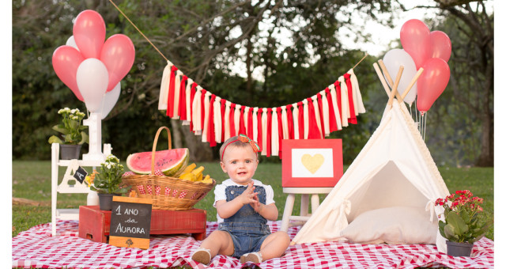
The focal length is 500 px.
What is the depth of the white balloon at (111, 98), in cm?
491.8
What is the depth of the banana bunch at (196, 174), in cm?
423.0
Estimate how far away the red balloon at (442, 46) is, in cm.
474.6
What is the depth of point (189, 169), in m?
4.332
